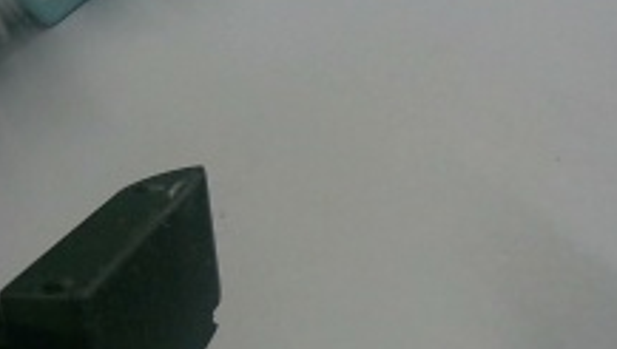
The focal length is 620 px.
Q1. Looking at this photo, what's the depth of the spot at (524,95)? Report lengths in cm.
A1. Its depth is about 21.3 cm.

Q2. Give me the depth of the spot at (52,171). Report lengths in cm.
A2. The depth is 33.6 cm.

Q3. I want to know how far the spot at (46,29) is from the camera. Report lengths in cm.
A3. Its depth is about 45.3 cm.

